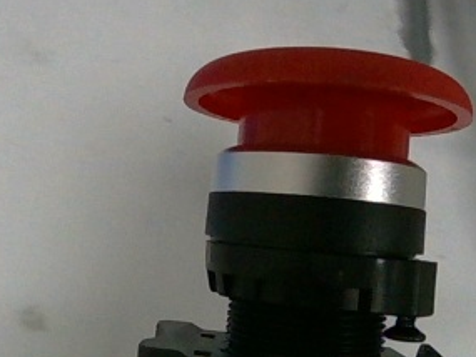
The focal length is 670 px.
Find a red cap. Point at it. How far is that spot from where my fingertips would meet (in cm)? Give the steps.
Where the fingertips would meet: pixel (276, 343), depth ≈ 10.2 cm
Red cap: pixel (321, 100), depth ≈ 8.0 cm
Ahead = object depth − fingertip depth = 8.0 − 10.2 = -2.2 cm
Right of the fingertips ≈ 0.3 cm
Down from the fingertips ≈ -3.4 cm
Distance = √(ahead² + right² + down²) = √((-2.2)² + 0.3² + (-3.4)²) = 4.1 cm
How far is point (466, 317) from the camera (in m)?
0.278
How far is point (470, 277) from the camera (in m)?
0.285
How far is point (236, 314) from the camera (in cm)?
8.3
